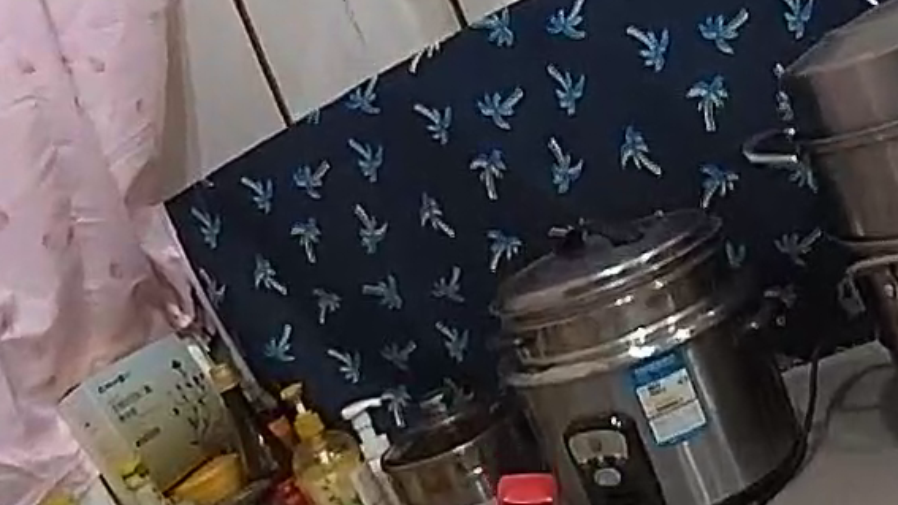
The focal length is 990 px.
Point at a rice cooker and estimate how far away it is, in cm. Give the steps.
Position in the image: (637, 358)
Edges: (536, 433), (761, 309)
Size in pixels = √((761 - 536)² + (433 - 309)²) = 257 px
Real size ≈ 23.2 cm
Depth = focal length × real size / size in pixels = 990 × 23.2 / 257 = 89.4 cm
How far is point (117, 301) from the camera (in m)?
1.161
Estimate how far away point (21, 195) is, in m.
1.017
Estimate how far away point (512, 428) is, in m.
1.108
